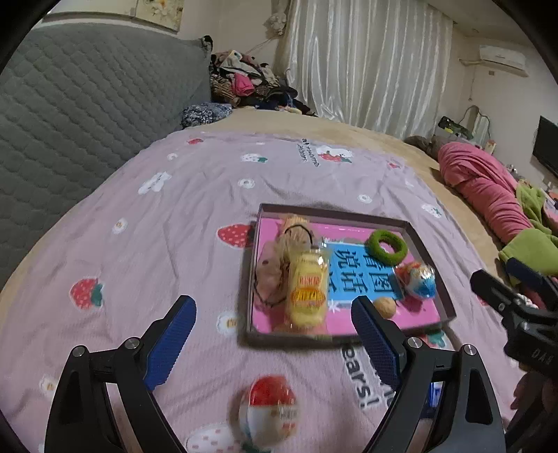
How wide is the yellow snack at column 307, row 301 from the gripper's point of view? About 0.040 meters across.
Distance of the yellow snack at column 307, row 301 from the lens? Somewhere near 0.209 meters.
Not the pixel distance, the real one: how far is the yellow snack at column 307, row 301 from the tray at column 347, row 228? Straight line: 0.221 meters.
